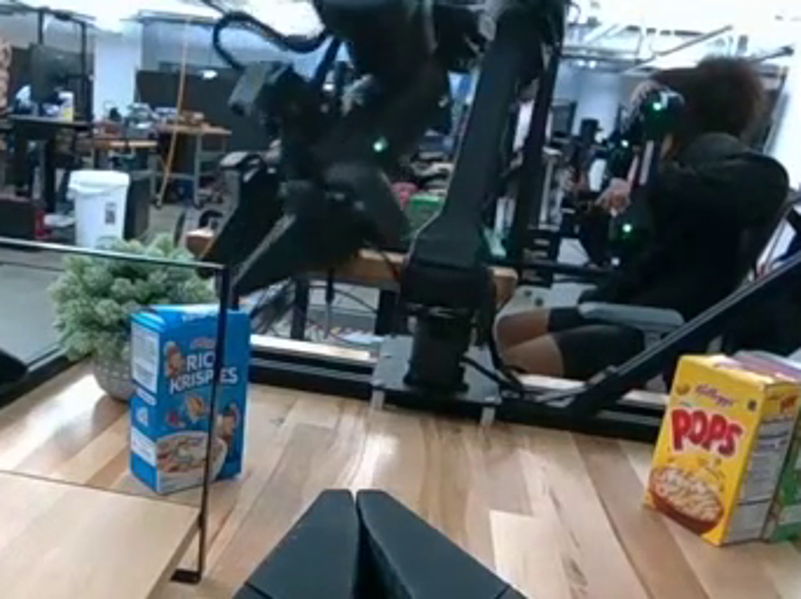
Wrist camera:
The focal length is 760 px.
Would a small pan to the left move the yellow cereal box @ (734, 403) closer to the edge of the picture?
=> Yes.
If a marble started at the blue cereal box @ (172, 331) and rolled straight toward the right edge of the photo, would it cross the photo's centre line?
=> Yes.
